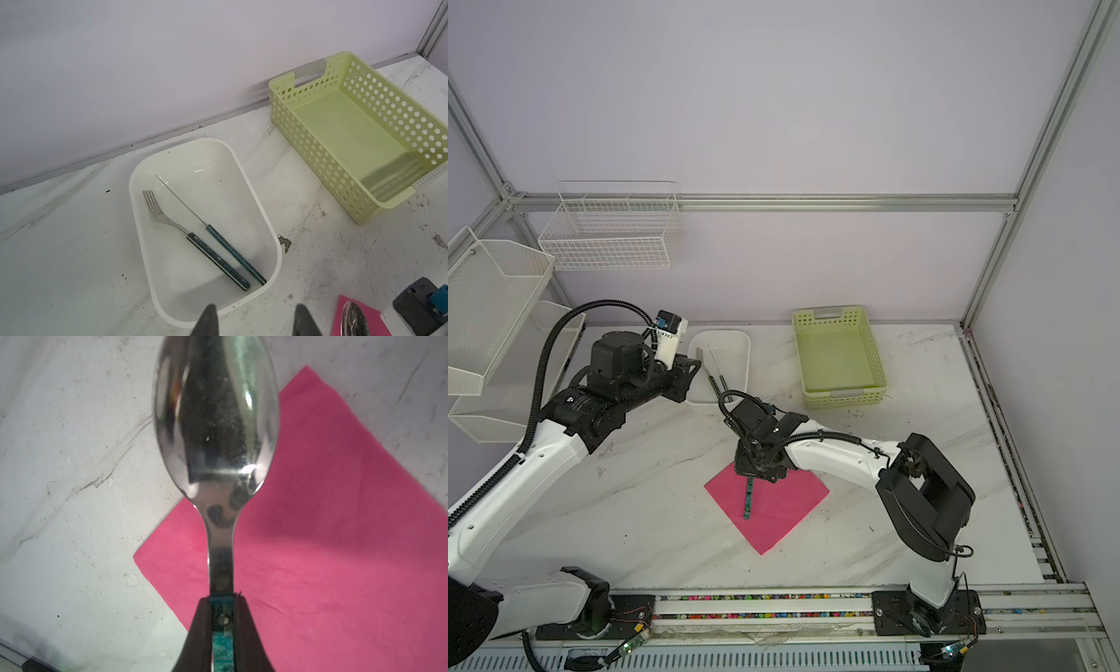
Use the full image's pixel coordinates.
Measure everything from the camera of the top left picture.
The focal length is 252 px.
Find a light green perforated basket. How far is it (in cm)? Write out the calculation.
Pixel: (313, 142)
Opposite edges: (312, 62), (417, 190)
Size in the image = sqrt((417 - 312)**2 + (190 - 62)**2) = 166 px
True size ~ 29.7 cm
Distance from the camera = focal length * true size / size in the image = 252 * 29.7 / 166 = 45.1 cm
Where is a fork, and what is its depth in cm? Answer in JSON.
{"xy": [165, 220], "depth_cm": 40.1}
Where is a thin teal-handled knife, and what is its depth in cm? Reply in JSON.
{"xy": [217, 237], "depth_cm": 37.6}
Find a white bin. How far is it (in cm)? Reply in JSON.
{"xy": [257, 204], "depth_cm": 35.5}
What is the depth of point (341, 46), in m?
0.579
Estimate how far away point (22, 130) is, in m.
0.401
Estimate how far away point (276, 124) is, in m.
0.511
